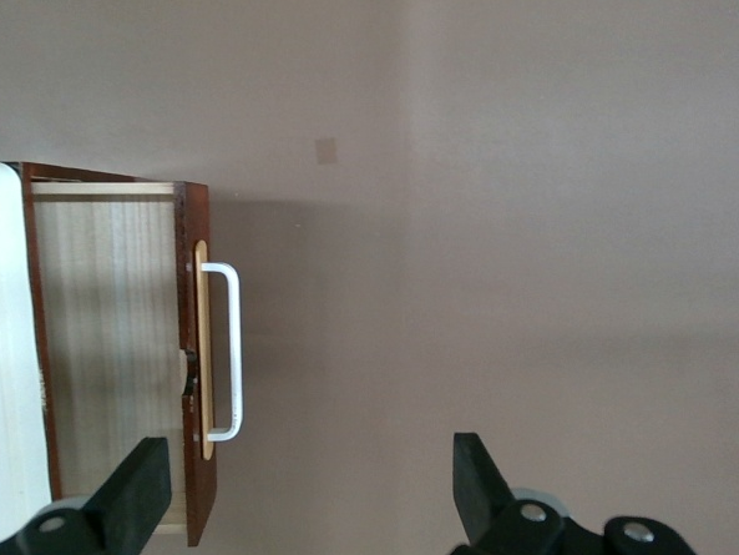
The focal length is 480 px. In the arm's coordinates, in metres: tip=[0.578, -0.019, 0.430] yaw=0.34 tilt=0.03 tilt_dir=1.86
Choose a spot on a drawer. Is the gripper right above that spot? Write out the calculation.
Drawer: pixel (105, 334)
Where the gripper would land: (331, 261)
Error right in the picture ≈ -0.212 m
Error up in the picture ≈ -0.048 m
Picture right, in the arm's axes = (cos(yaw), sin(yaw)) = (cos(0.34), sin(0.34)) = (0.943, 0.333)
Picture up, in the arm's axes = (-sin(yaw), cos(yaw)) = (-0.333, 0.943)
Move = error right × picture right + error up × picture up = -0.212 × (0.943, 0.333) + (-0.048) × (-0.333, 0.943) = (-0.184, -0.116) m
Goal = tip + move = (0.578, -0.019) + (-0.184, -0.116) = (0.394, -0.135) m
Length of the move = √((-0.184)² + (-0.116)²) = 0.218 m
Lined up (within 0.02 m)? 0.218 ≥ 0.02, so no
